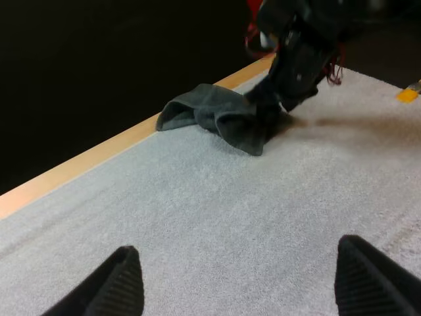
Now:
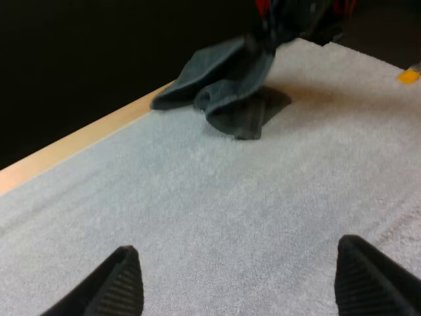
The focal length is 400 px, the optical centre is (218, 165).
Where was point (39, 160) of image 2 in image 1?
[49, 179]
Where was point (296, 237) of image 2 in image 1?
[298, 251]
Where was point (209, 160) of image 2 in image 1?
[213, 177]
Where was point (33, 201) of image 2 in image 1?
[43, 218]
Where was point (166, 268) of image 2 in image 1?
[171, 282]
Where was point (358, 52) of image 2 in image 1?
[357, 73]
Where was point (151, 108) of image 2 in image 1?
[156, 129]
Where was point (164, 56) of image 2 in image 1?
[170, 79]
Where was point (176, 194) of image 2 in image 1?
[181, 210]
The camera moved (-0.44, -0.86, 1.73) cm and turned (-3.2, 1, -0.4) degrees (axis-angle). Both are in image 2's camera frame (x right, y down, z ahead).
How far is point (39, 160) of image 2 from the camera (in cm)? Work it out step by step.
Same point in image 1: (49, 179)
Lens distortion: small
Without the rotation = (49, 179) rotated by (3.2, -1, 0.4) degrees = (41, 155)
Shift in y = 155 − 160 = -5 px, too small to triangulate
Depth by eye ≈ 64.9 cm
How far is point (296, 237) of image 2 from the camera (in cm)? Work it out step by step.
Same point in image 1: (298, 251)
Lens distortion: small
Without the rotation = (298, 251) rotated by (3.2, -1, 0.4) degrees = (289, 228)
Shift in y = 228 − 237 = -9 px, too small to triangulate
Depth by eye ≈ 49.1 cm
